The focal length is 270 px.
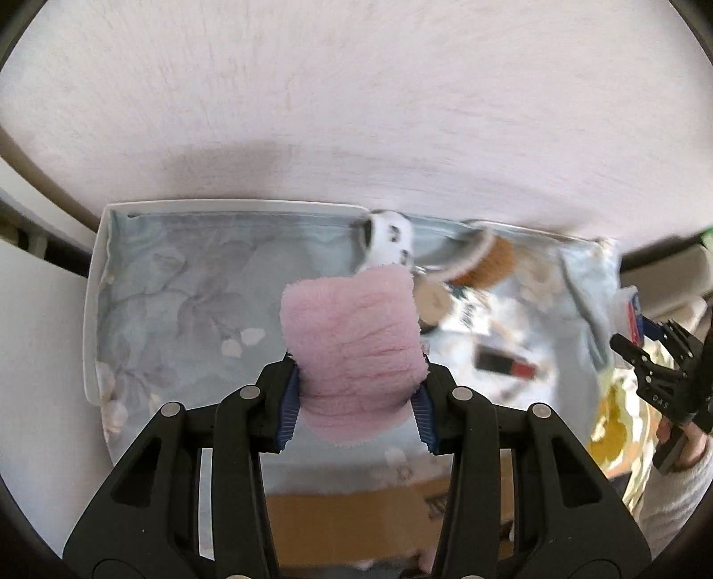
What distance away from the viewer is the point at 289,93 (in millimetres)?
112

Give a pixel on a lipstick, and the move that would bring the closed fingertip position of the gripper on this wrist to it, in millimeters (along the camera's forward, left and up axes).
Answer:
(508, 363), offset (142, -177, -56)

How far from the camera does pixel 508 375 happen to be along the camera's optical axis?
0.274 meters

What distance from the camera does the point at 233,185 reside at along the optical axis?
0.625 feet

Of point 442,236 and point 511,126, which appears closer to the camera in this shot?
point 511,126

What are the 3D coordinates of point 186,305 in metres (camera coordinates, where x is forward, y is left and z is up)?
(0.229, 0.162, -0.020)

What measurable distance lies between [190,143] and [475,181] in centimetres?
20.8

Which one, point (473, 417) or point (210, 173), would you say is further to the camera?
point (210, 173)

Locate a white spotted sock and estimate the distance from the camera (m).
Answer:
[388, 241], 0.237 m

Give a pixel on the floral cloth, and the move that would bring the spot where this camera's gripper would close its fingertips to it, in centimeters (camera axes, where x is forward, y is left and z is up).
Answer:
(178,285), offset (9.9, 17.2, 3.4)

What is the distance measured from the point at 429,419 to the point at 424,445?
220mm

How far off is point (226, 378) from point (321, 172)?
0.651 feet

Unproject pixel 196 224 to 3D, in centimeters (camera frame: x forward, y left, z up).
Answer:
(23.9, 15.9, 6.1)

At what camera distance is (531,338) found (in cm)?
29.2

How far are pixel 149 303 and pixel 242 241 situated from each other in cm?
11.8

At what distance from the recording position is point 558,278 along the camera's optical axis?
316mm

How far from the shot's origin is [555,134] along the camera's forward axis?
0.124 m

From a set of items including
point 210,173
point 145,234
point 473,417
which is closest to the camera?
point 473,417

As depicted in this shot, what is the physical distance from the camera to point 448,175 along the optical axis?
7.36 inches

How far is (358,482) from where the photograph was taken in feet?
0.743
